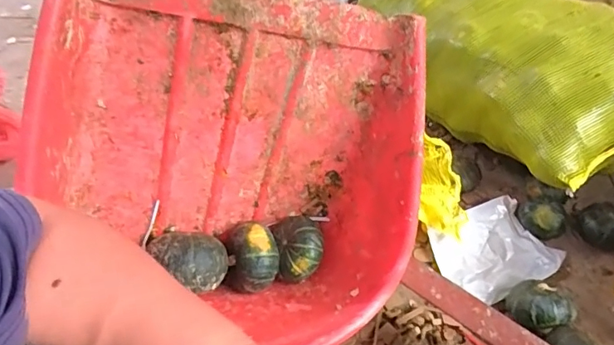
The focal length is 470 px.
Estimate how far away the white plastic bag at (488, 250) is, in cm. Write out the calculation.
Opposite edges: (427, 229), (565, 257)
Actual size ≈ 26.9 cm
Apparent size = √((565 − 427)² + (257 − 229)²) = 141 px
Distance from the camera = focal length × actual size / apparent size = 470 × 26.9 / 141 = 89.7 cm
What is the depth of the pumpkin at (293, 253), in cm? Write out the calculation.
Opposite edges: (296, 215), (296, 282)
Actual size ≈ 10.7 cm
Apparent size = 282 − 215 = 67 px
Distance from the camera = focal length × actual size / apparent size = 470 × 10.7 / 67 = 75.1 cm
